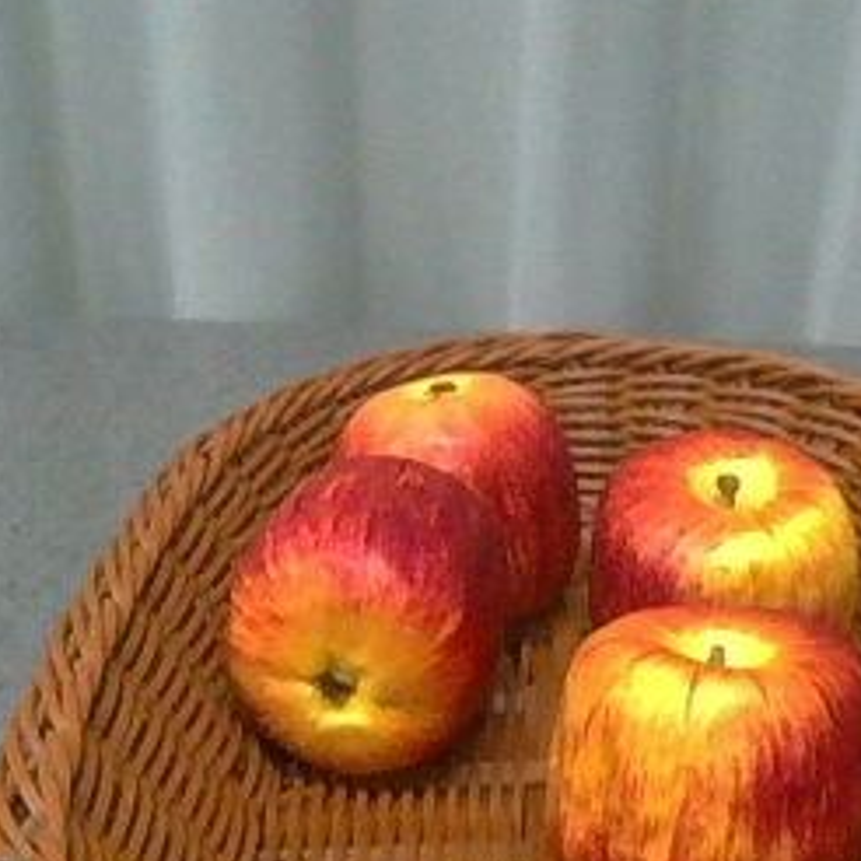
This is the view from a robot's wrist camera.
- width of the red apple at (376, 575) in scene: 6 cm
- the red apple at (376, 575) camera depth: 31 cm
